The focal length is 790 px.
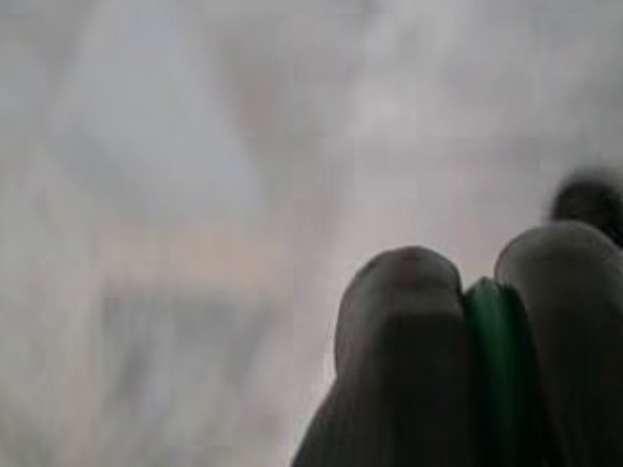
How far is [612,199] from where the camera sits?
59.1 centimetres

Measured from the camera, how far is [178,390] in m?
0.71

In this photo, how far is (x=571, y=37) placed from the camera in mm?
579

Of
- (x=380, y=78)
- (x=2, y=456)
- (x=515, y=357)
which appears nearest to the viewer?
(x=515, y=357)

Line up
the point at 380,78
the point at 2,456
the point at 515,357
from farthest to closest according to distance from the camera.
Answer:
the point at 2,456 → the point at 380,78 → the point at 515,357

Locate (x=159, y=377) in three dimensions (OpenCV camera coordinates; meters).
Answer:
(-0.130, 0.126, 0.710)

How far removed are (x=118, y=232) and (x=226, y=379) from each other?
0.16m

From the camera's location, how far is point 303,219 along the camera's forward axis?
65.3 cm

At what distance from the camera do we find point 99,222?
2.288 feet

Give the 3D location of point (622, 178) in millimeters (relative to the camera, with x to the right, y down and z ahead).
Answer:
(244, -43, 587)

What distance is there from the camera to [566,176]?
59.7 centimetres

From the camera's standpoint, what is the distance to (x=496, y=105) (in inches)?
23.67

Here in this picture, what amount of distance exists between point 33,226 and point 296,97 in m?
0.26

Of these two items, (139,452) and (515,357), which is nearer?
(515,357)

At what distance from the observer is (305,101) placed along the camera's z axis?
63.7 cm

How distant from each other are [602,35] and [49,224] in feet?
1.60

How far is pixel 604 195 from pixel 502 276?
1.806 feet

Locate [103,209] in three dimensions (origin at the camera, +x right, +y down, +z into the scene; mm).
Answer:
(-173, -20, 694)

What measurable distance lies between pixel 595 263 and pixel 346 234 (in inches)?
22.37

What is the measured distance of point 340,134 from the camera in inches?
24.98

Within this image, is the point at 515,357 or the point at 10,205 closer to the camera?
the point at 515,357

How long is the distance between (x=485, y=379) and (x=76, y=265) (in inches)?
26.63
